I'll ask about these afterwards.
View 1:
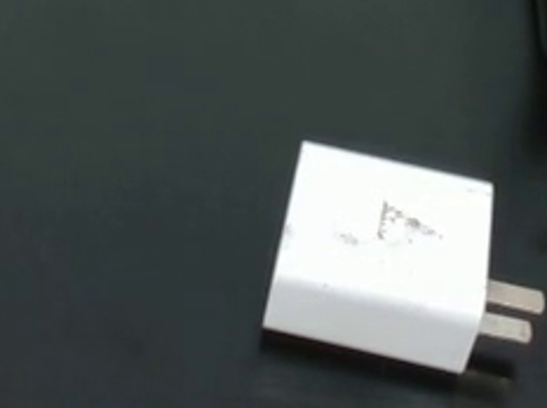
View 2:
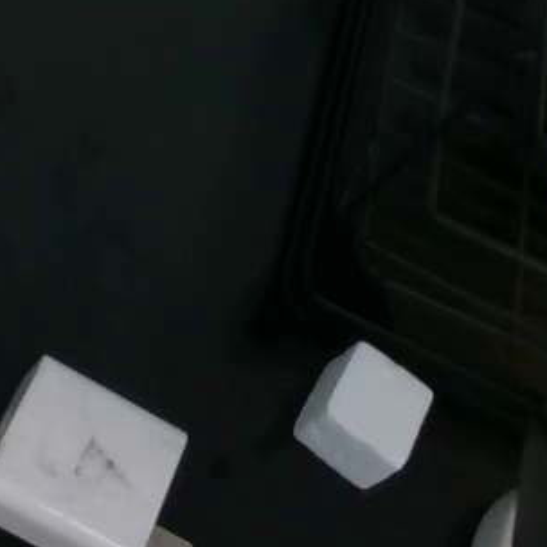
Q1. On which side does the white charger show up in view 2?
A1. Left

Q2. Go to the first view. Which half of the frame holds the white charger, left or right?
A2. Right

